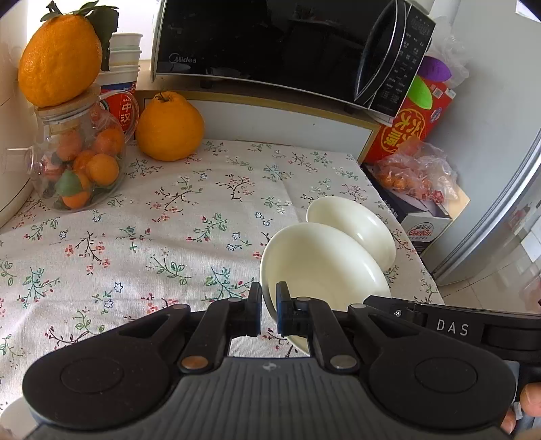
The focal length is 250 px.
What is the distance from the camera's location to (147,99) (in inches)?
13.80

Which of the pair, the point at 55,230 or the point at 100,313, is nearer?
the point at 100,313

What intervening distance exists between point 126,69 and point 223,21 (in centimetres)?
15.0

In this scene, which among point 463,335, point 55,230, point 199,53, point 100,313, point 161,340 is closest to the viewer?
point 161,340

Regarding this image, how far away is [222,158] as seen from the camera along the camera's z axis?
1.252 ft

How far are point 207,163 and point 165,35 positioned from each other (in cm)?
20.8

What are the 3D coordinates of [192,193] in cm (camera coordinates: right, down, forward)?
(-9.8, -4.7, 31.3)

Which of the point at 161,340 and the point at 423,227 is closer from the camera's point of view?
the point at 161,340

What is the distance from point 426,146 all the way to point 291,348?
696mm

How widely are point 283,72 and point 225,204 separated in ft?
0.75

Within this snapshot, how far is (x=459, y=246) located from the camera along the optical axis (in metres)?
0.66

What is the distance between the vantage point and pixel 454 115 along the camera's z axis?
1.995ft

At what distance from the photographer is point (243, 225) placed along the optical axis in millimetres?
300

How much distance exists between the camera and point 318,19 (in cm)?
27.7

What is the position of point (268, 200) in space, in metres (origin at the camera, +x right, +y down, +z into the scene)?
(0.001, -0.041, 0.343)

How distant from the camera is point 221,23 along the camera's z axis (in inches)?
10.06

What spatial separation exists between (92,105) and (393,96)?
0.49 m

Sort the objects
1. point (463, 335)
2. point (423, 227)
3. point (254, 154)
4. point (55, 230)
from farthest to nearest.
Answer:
point (423, 227)
point (254, 154)
point (55, 230)
point (463, 335)

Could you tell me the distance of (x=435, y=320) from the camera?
10.9 cm

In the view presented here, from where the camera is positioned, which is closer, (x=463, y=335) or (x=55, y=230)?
(x=463, y=335)

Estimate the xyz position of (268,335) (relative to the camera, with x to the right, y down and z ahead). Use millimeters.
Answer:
(0, 95, 214)

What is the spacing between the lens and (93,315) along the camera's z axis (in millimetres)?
173

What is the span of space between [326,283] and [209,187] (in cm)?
20.9
